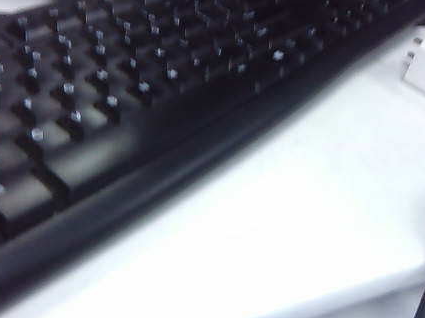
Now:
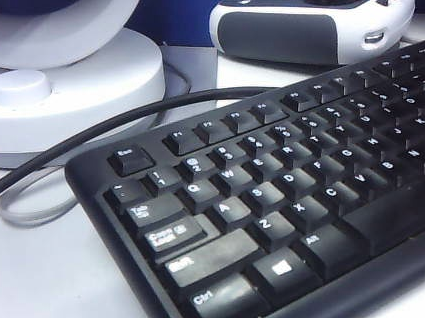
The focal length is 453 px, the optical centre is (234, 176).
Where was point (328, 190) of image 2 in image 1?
[34, 132]
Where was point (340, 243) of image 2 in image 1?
[31, 193]
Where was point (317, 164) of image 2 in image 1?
[28, 102]
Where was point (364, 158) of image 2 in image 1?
[88, 93]
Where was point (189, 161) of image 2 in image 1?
out of view
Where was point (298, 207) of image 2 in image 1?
out of view
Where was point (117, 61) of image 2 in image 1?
out of view
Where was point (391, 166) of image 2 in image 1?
[116, 102]
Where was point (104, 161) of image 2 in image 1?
out of view
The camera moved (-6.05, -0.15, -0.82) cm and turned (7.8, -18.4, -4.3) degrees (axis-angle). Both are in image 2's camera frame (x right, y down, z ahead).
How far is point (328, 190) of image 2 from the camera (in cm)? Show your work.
Match in image 1: (34, 132)
Lens distortion: small
With the camera's turn undone = (34, 132) rotated by (-7.8, 18.4, 4.3) degrees = (193, 187)
Shift in x = 193 − 328 = -135 px
Pixels from centre = 193 − 234 = -41 px
Depth = (focal length × move right − pixels from centre × move ahead) / shift = (453 × (-6.05) − (-41) × (-0.82)) / (-135) = (-2740.65 − 33.62) / (-135) = -2774.27 / (-135) = 20.6 cm
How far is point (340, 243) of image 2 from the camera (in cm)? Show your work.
Match in image 1: (31, 193)
Lens distortion: small
With the camera's turn undone = (31, 193) rotated by (-7.8, 18.4, 4.3) degrees = (184, 243)
Shift in x = 184 − 340 = -156 px
Pixels from centre = 184 − 234 = -50 px
Depth = (focal length × move right − pixels from centre × move ahead) / shift = (453 × (-6.05) − (-50) × (-0.82)) / (-156) = (-2740.65 − 41) / (-156) = -2781.65 / (-156) = 17.8 cm
